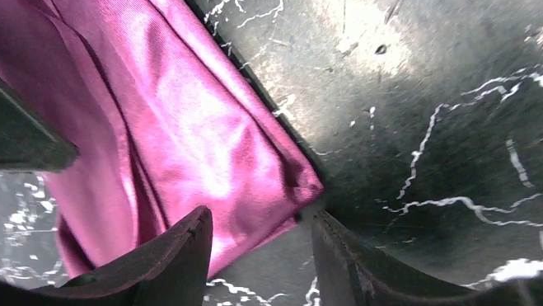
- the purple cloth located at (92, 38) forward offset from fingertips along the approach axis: 0.08 m.
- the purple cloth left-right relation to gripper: Left.
